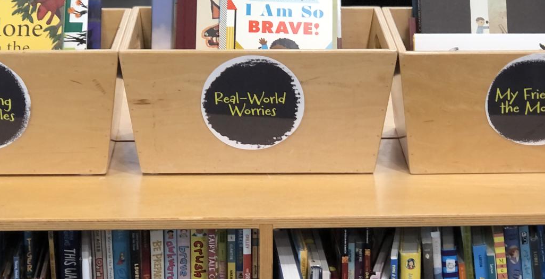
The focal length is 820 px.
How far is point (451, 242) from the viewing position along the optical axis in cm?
131

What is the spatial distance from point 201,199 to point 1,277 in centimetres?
36

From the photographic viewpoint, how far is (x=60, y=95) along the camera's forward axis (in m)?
1.22

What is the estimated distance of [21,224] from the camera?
3.87 feet

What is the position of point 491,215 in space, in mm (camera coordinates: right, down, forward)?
(316, 109, 1193)

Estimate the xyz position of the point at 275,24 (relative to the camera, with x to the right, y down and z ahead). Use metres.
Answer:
(0.01, -0.18, 1.29)

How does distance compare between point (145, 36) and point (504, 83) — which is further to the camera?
point (145, 36)

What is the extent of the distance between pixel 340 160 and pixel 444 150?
0.16 m

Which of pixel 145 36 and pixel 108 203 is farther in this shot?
pixel 145 36

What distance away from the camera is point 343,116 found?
1.24 m

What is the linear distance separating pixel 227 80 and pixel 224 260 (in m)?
0.30

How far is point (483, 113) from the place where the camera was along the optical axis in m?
1.24

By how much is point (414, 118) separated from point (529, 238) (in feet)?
0.91

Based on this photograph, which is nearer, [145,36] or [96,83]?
[96,83]

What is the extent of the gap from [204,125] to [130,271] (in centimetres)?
28

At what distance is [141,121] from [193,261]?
0.25m

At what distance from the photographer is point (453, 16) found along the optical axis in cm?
135

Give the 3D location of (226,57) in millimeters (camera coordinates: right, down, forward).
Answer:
(-67, -120, 1195)

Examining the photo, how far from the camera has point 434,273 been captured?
1.31 metres

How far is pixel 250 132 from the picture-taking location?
4.11 feet

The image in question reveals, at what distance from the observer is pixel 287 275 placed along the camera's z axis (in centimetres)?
127
